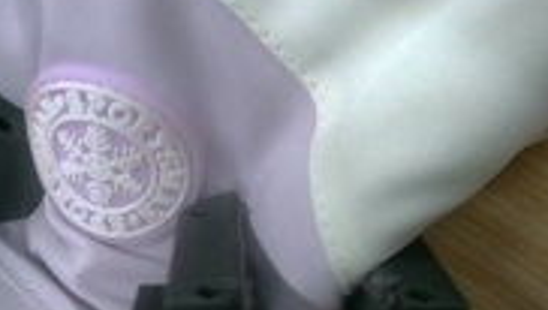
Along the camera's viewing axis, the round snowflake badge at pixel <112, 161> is 91 millimetres out.
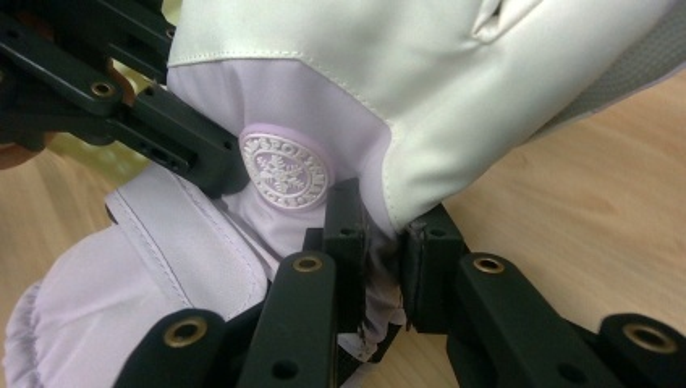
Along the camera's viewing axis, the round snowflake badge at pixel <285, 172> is 95 millimetres out.
